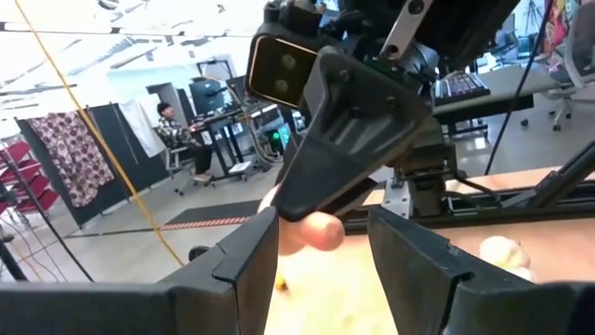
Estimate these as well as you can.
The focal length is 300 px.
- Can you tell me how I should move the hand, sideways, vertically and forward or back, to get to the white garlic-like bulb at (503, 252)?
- 21.3 cm right / 14.1 cm down / 18.2 cm forward
